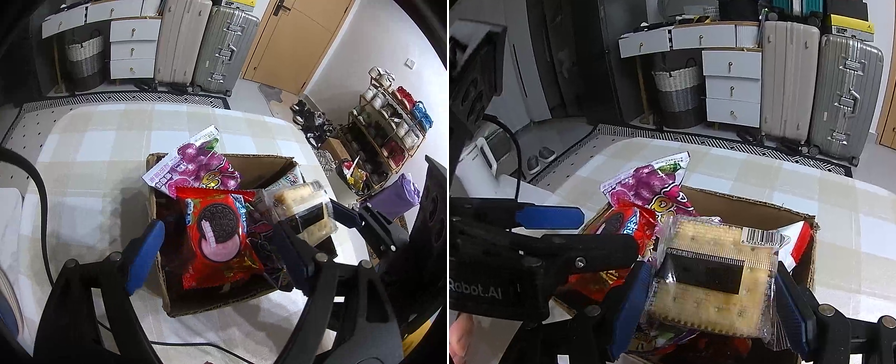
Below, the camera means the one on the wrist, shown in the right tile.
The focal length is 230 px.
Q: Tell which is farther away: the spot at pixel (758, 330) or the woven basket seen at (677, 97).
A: the woven basket seen at (677, 97)
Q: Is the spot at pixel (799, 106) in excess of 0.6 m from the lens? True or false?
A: true
